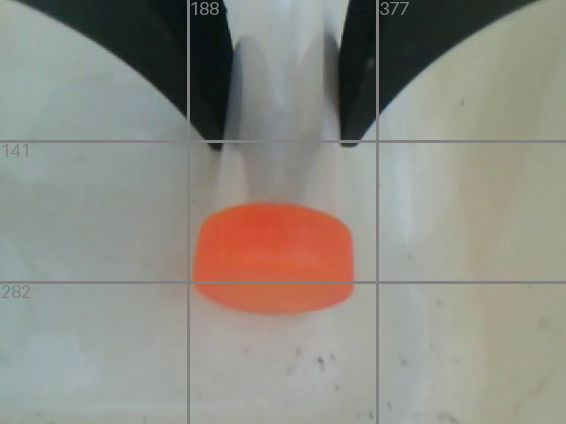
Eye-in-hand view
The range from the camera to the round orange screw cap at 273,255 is 0.078 meters.
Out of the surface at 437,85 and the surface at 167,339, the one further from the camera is the surface at 437,85.
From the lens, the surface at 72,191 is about 0.108 meters away.
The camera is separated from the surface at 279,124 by 0.098 meters.
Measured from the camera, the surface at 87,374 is 0.092 meters away.
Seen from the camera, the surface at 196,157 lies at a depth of 0.119 meters.
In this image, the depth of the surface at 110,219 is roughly 0.107 meters.
